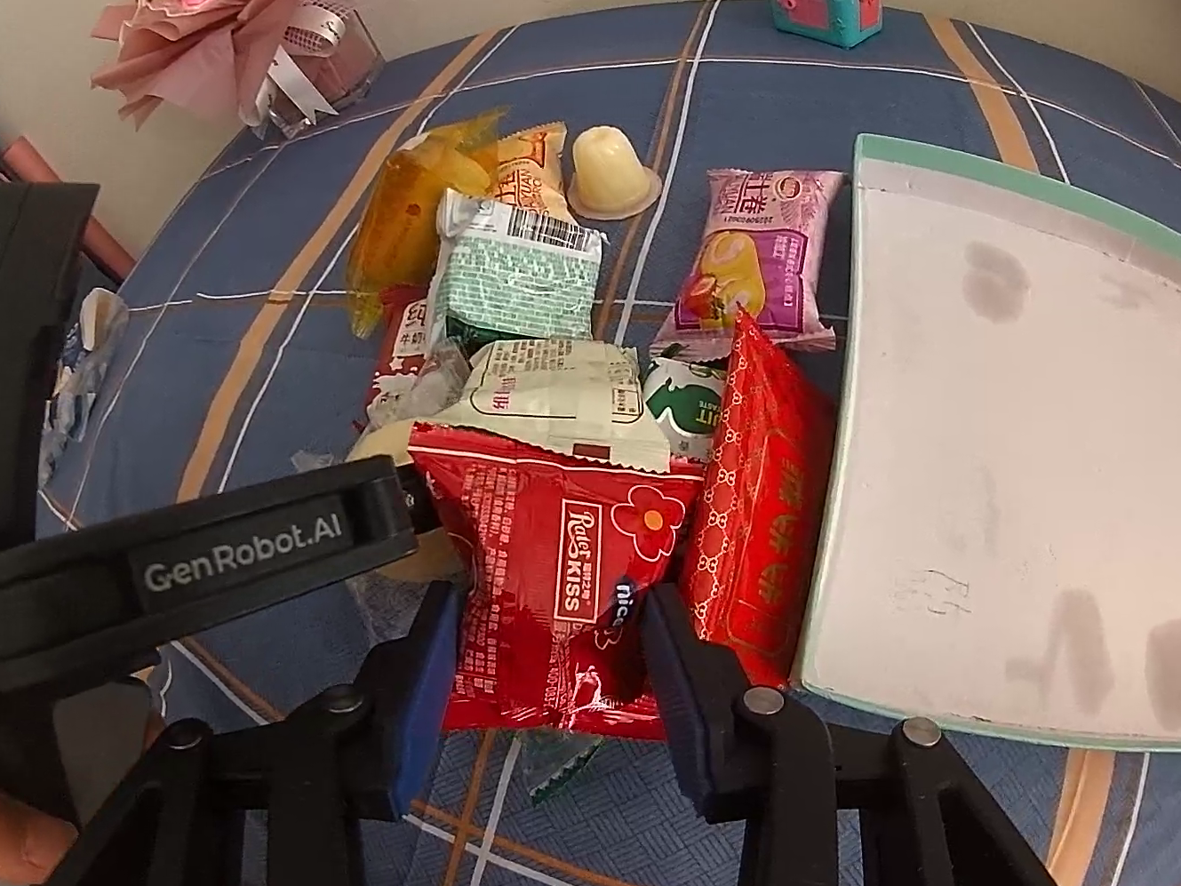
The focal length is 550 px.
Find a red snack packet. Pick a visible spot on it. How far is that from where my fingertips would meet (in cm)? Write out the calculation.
Where the fingertips would meet: pixel (549, 603), depth ≈ 12.9 cm
Red snack packet: pixel (562, 541), depth ≈ 11.7 cm
Forward = object depth − fingertip depth = 11.7 − 12.9 = -1.2 cm
Right of the fingertips ≈ 0.3 cm
Down from the fingertips ≈ -1.7 cm
Distance = √(forward² + right² + down²) = √((-1.2)² + 0.3² + (-1.7)²) = 2.1 cm
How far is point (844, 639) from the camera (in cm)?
14.1
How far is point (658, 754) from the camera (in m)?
0.145
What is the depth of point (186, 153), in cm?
75.4
